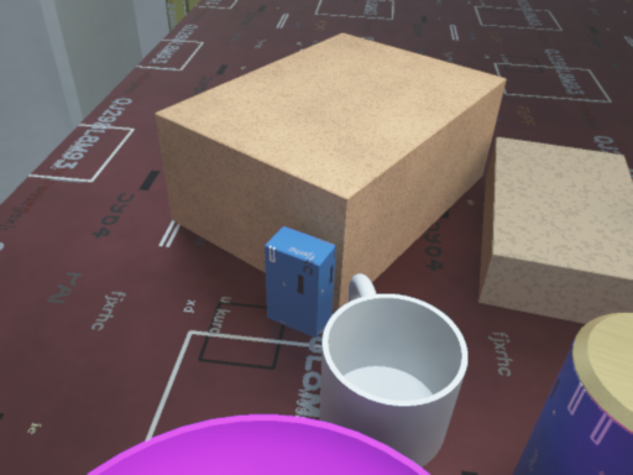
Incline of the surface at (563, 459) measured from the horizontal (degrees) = 90
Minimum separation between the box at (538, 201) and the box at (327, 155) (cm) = 0.5
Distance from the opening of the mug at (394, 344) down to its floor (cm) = 6.0
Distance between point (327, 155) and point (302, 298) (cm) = 9.5
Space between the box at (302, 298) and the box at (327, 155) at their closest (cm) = 0.5
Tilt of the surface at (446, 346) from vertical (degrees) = 0
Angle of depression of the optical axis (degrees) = 38
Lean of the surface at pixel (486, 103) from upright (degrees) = 1
